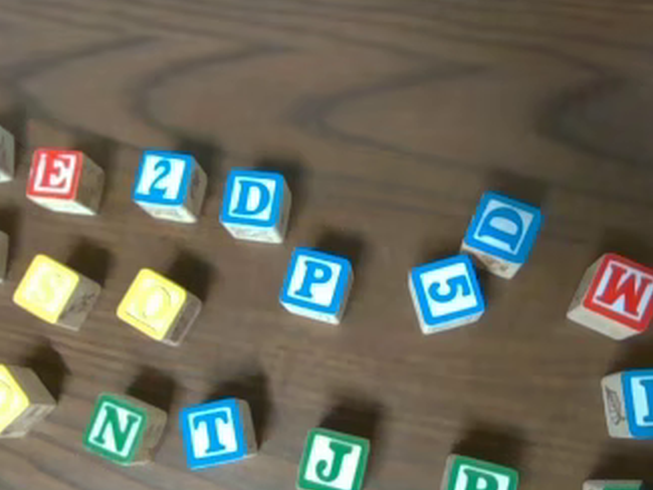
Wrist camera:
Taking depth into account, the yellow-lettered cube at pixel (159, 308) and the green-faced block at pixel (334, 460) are 12 centimetres apart.
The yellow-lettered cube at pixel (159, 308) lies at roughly 34 centimetres from the camera.
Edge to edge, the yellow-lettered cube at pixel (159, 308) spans 4 centimetres.
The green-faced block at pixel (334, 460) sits 31 centimetres from the camera.
